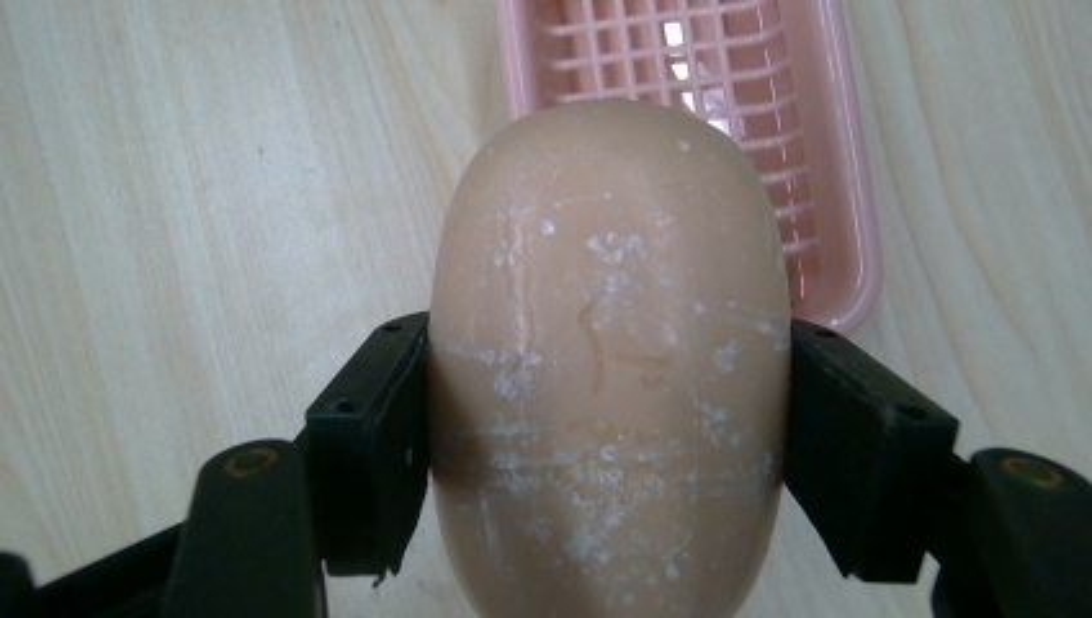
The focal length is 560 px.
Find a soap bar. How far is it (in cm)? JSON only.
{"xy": [609, 325], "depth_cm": 6.7}
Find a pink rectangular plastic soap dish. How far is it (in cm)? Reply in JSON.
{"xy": [737, 60], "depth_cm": 15.1}
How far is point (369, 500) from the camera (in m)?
0.065
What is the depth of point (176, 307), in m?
0.166
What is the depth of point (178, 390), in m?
0.166
